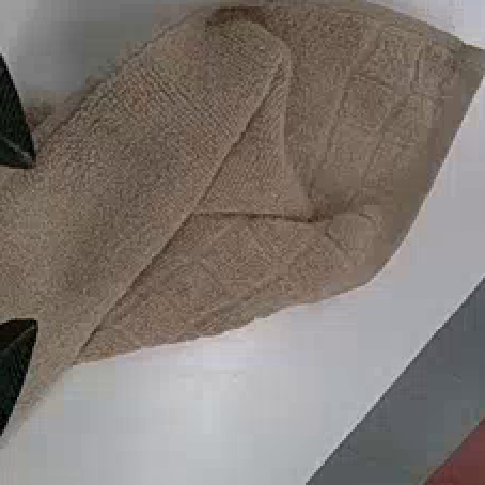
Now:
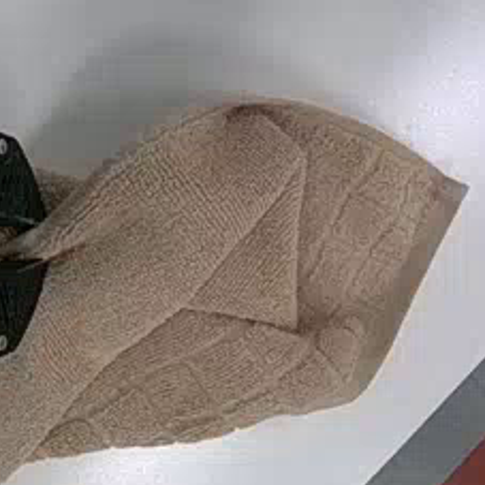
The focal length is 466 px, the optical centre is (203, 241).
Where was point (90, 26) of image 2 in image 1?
out of view
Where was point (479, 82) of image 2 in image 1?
out of view
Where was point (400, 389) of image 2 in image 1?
[465, 233]
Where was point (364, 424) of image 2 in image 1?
[430, 270]
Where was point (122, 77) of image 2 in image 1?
out of view
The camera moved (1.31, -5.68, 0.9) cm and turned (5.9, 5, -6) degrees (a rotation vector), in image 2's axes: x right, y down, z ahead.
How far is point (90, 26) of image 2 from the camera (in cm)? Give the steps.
Same point in image 1: out of view, so can't triangulate
Depth ~ 19.4 cm
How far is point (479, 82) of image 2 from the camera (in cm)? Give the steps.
Same point in image 1: out of view, so can't triangulate
Depth ~ 25.9 cm
